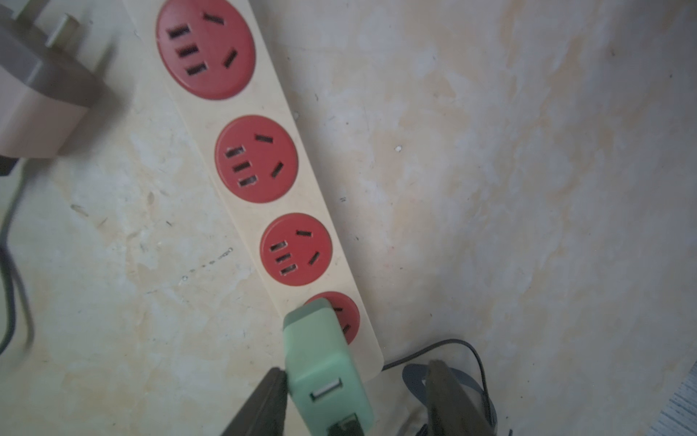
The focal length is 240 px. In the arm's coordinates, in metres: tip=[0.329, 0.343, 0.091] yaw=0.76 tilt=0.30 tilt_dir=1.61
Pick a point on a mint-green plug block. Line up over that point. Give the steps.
Mint-green plug block: at (320, 354)
Where the gripper would land: (346, 371)
Error right in the image ≈ -0.010 m
Error up in the image ≈ 0.007 m
Image right, in the arm's axes = (cos(yaw), sin(yaw)) = (cos(0.76), sin(0.76)) = (0.725, 0.689)
Image up, in the arm's axes = (-sin(yaw), cos(yaw)) = (-0.689, 0.725)
Move = error right × image right + error up × image up = -0.010 × (0.725, 0.689) + 0.007 × (-0.689, 0.725) = (-0.012, -0.002) m
New position = tip + move = (0.329, 0.343) + (-0.012, -0.002) = (0.317, 0.341) m
Length of the move = √((-0.012)² + (-0.002)²) = 0.012 m
Lined up before the move (within 0.02 m)? 0.012 < 0.02, so yes
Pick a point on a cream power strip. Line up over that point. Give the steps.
Cream power strip: at (229, 105)
Where the gripper would land: (346, 371)
Error right in the image ≈ -0.044 m
Error up in the image ≈ 0.097 m
Image right, in the arm's axes = (cos(yaw), sin(yaw)) = (cos(0.76), sin(0.76)) = (0.725, 0.689)
Image up, in the arm's axes = (-sin(yaw), cos(yaw)) = (-0.689, 0.725)
Move = error right × image right + error up × image up = -0.044 × (0.725, 0.689) + 0.097 × (-0.689, 0.725) = (-0.099, 0.040) m
New position = tip + move = (0.329, 0.343) + (-0.099, 0.040) = (0.230, 0.383) m
Length of the move = √((-0.099)² + 0.040²) = 0.107 m
Lined up before the move (within 0.02 m)? 0.107 ≥ 0.02, so no
